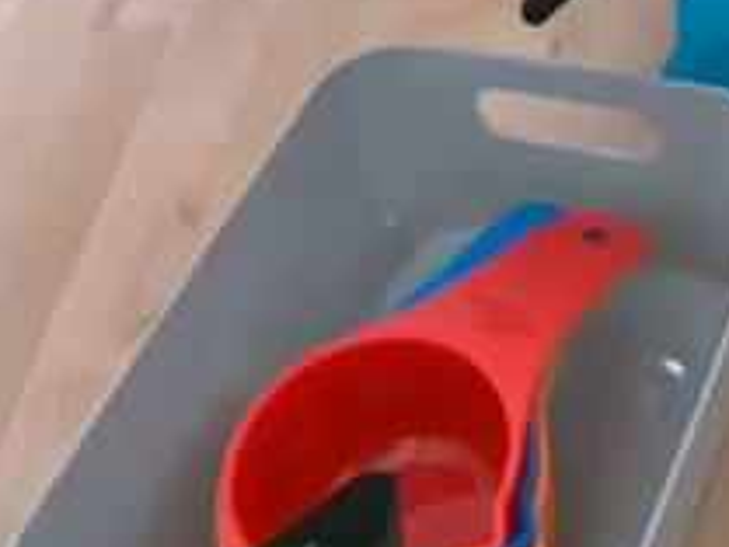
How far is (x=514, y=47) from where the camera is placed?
0.440 meters

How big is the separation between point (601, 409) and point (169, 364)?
4.97 inches

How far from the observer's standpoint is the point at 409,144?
1.143ft

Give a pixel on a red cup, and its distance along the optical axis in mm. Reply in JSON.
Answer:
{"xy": [371, 444], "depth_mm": 315}

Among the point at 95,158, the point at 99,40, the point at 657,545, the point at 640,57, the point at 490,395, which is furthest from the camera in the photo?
the point at 99,40

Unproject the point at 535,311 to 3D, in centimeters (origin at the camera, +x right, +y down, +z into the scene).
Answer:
(4.4, 1.0, 28.9)

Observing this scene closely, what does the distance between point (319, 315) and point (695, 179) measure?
123 mm

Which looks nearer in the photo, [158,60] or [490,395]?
[490,395]

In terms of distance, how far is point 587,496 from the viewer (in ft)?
1.038

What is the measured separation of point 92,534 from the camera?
28.0 centimetres

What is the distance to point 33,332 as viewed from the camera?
43.1 centimetres

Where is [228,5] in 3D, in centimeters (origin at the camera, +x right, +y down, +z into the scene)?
(-5.9, -11.8, 51.6)

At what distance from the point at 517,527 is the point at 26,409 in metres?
0.217

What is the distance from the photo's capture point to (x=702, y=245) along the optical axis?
334mm

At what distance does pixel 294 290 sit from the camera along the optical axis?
1.141ft

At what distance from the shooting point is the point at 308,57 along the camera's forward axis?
0.476 meters

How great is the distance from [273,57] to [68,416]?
6.86 inches

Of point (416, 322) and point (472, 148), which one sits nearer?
point (416, 322)
